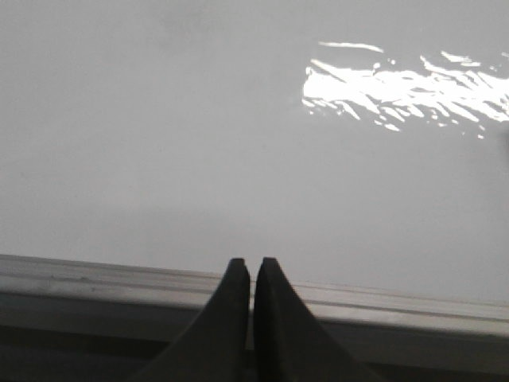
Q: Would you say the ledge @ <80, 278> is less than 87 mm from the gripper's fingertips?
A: No
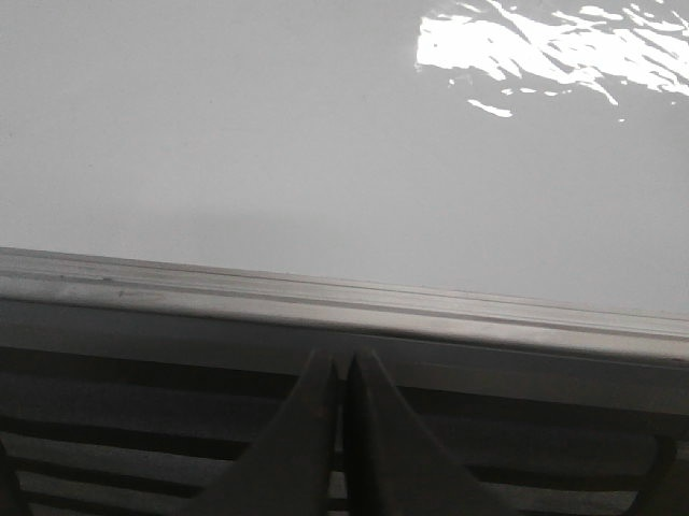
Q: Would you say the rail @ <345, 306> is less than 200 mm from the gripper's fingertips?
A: Yes
